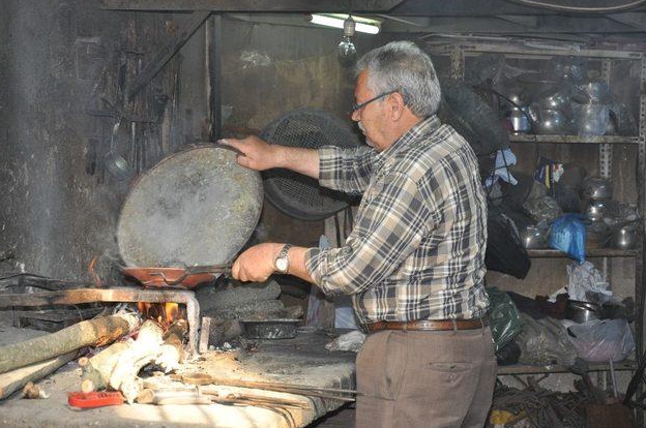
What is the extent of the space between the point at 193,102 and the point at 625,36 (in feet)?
11.1

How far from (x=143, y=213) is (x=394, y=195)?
150 centimetres

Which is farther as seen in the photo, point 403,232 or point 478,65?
point 478,65

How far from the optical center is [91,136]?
15.6 ft

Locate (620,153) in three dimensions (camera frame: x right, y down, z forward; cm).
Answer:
(239, -49, 732)

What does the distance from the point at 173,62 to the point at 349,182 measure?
6.44 feet

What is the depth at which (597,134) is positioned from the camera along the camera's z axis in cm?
672

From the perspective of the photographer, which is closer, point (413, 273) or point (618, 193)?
point (413, 273)

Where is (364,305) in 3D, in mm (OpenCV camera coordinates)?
(160, 351, 3492)

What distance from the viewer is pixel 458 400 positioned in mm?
3476

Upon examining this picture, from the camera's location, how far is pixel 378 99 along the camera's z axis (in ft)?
11.5

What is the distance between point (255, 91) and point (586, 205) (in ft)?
8.64

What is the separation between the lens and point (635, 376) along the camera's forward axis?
6661 millimetres

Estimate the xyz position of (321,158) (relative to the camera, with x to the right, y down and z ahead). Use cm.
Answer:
(-1, -26, 420)

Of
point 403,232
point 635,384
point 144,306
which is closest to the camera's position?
point 403,232

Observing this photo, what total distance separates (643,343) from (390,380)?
4.48 meters

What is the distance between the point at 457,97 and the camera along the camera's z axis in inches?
242

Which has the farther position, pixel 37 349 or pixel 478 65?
pixel 478 65

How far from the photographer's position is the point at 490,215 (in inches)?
244

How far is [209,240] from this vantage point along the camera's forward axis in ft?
14.3

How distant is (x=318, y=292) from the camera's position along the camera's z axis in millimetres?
6187

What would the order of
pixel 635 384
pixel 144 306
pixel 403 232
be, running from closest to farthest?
pixel 403 232
pixel 144 306
pixel 635 384

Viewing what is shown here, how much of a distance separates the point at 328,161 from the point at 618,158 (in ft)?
12.8
